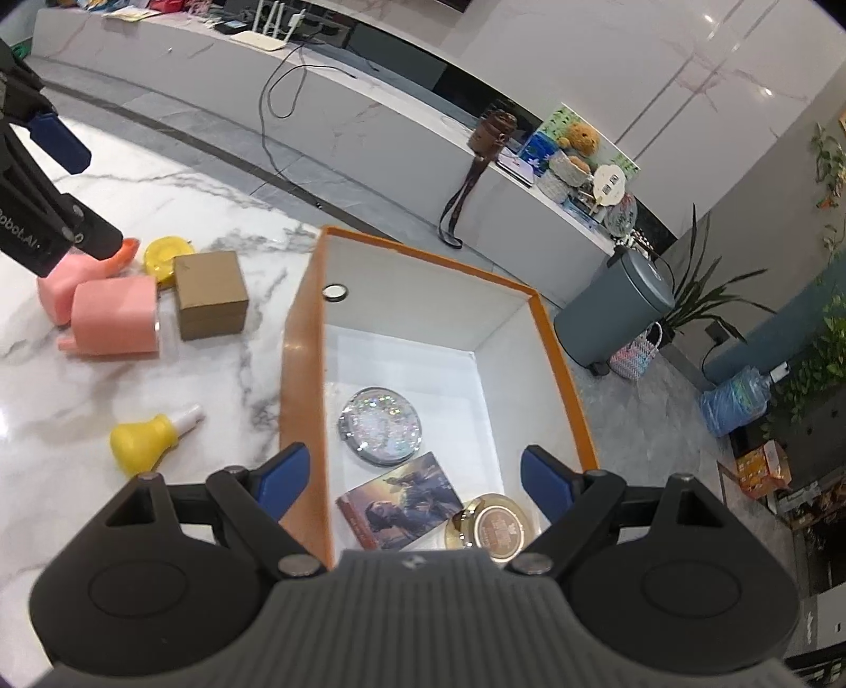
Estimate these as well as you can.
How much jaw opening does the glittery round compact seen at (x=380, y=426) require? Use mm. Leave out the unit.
71

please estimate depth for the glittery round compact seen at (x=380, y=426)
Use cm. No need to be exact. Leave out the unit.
33

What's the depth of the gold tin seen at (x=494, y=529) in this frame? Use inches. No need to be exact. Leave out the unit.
12

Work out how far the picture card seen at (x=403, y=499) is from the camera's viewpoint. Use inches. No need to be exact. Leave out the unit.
11

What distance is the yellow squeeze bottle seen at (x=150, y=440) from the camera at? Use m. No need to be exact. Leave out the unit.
0.21

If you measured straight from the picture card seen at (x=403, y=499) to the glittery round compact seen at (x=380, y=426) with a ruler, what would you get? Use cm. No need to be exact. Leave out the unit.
7

